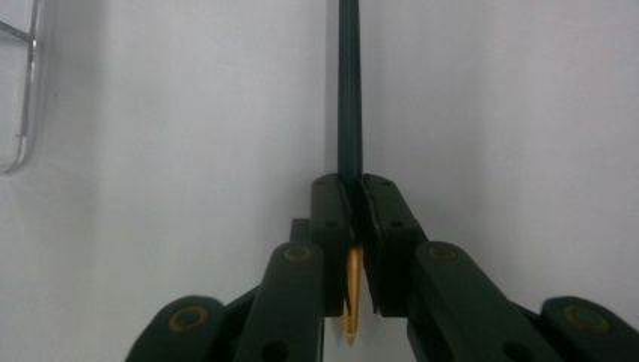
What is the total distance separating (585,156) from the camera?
0.115 meters

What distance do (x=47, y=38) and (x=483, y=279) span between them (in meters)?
0.141

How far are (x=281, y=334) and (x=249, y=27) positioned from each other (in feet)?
0.312

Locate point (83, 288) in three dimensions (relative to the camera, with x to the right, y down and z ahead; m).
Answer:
(-0.079, 0.036, 0.108)

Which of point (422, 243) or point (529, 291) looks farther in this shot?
point (529, 291)

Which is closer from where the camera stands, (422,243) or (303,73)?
(422,243)

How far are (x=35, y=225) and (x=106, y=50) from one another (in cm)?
6.2

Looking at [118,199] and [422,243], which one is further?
[118,199]

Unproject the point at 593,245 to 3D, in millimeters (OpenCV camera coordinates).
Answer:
(98, 23, 117)

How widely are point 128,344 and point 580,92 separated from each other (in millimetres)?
179

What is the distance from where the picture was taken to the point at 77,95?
105mm

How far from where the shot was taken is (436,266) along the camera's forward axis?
66 mm

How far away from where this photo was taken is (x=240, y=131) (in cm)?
10.9

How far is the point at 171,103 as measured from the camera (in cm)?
10.7

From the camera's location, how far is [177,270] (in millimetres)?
109

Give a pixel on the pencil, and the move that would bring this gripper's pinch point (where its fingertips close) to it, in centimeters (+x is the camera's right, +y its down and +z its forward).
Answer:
(348,91), offset (-0.1, -3.6, -1.1)

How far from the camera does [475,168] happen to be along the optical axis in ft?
0.371

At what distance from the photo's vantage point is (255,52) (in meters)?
0.108
